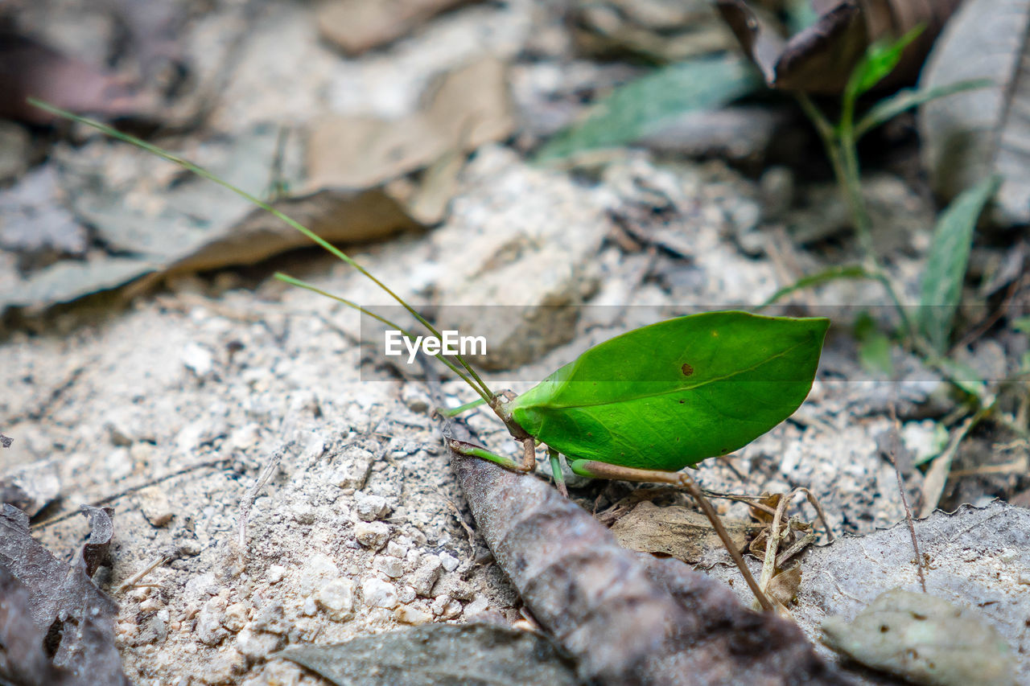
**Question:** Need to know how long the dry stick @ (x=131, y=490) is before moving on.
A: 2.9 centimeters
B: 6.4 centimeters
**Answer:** A

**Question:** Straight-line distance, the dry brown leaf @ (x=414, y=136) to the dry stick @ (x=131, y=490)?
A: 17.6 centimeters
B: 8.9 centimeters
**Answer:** B

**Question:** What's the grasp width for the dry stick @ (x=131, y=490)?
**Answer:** 0.1 centimeters

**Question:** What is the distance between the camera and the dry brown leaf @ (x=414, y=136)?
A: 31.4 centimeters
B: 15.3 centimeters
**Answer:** B

